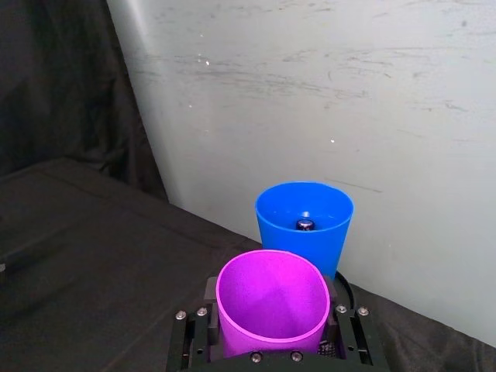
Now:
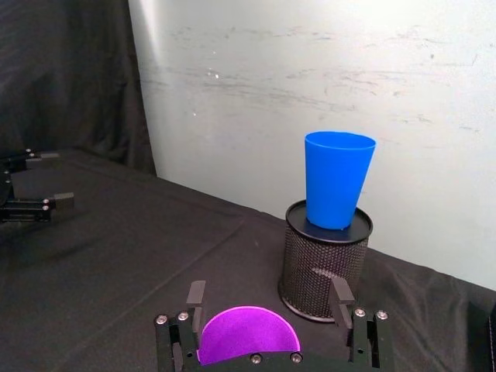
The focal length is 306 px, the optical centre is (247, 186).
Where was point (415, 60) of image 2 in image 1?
[441, 31]
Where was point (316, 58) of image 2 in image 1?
[315, 36]
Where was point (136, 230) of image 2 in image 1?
[105, 273]
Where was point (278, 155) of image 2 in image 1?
[282, 149]
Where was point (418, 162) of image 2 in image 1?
[446, 158]
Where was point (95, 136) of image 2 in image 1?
[87, 141]
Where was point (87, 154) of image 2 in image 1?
[77, 165]
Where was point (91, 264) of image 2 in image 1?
[48, 327]
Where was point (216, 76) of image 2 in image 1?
[207, 63]
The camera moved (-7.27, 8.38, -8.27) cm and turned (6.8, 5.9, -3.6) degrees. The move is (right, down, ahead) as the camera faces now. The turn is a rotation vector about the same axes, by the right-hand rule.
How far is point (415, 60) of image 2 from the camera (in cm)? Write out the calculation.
Match in image 1: (441, 31)
Lens distortion: small
Corrected for the turn = (441, 31) rotated by (-6.8, -5.9, 3.6) degrees = (399, 91)
Parallax in y = 91 − 60 = 31 px
Pixels from centre = 91 − 186 = -95 px
Depth = (focal length × move down − pixels from centre × move ahead) ÷ parallax = (306 × 8.38 − (-95) × (-8.27)) ÷ 31 = (2564.28 − 785.65) ÷ 31 = 1778.63 ÷ 31 = 57.4 cm
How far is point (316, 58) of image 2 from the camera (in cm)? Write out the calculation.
Match in image 1: (315, 36)
Lens distortion: small
Corrected for the turn = (315, 36) rotated by (-6.8, -5.9, 3.6) degrees = (288, 84)
Parallax in x = 288 − 316 = -28 px
Pixels from centre = 288 − 247 = 41 px
Depth = (focal length × move right − pixels from centre × move ahead) ÷ parallax = (306 × (-7.27) − 41 × (-8.27)) ÷ (-28) = (-2224.62 − (-339.07)) ÷ (-28) = -1885.55 ÷ (-28) = 67.3 cm
